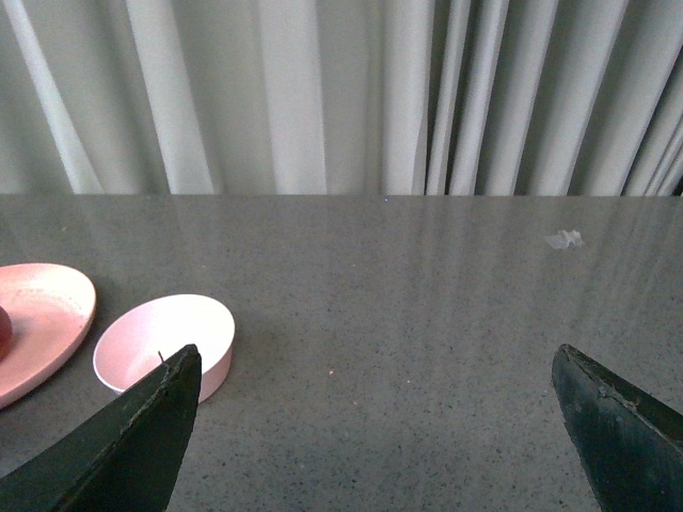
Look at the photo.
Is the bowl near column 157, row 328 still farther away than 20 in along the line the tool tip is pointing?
No.
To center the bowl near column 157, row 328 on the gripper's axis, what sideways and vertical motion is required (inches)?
left by 7.5, down by 7.8
